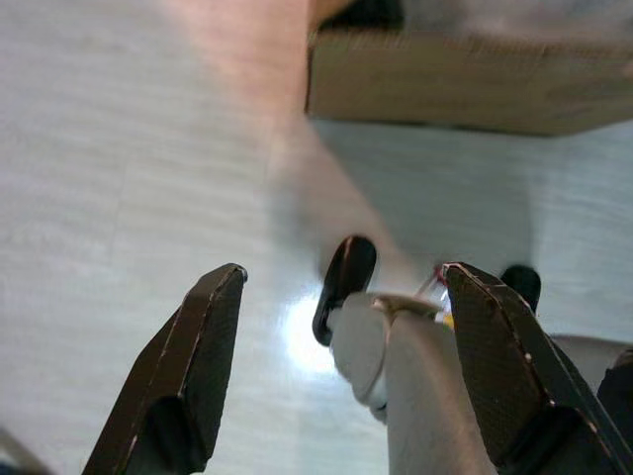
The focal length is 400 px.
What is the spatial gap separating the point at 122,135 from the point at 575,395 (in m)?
0.652

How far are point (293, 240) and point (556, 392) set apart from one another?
560 millimetres

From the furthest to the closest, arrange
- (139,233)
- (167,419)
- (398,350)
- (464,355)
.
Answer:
(139,233) > (398,350) > (464,355) > (167,419)

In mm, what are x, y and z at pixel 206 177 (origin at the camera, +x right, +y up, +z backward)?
(-170, 87, -606)

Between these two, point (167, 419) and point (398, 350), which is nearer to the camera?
point (167, 419)

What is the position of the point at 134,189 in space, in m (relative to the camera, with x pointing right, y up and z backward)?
(-0.279, 0.069, -0.603)

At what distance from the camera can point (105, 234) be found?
60.7 cm

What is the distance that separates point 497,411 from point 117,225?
629 mm

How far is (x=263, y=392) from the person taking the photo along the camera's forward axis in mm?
646

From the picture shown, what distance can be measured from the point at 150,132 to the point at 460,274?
0.594m

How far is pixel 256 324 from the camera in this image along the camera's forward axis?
0.633 m

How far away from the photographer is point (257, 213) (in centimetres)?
61.5

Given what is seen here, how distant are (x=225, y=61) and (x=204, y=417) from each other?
0.605 meters

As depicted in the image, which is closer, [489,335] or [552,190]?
[489,335]

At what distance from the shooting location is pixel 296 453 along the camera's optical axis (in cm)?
65.5

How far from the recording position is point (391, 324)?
28.1cm

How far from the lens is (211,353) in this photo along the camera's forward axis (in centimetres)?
8.2

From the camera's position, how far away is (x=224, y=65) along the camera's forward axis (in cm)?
59.5

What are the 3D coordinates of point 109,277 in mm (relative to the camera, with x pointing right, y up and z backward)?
(-321, -65, -612)

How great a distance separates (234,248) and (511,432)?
56.8cm

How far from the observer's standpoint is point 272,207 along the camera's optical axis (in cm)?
61.5

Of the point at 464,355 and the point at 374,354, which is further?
the point at 374,354

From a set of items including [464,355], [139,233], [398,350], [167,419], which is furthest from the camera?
[139,233]
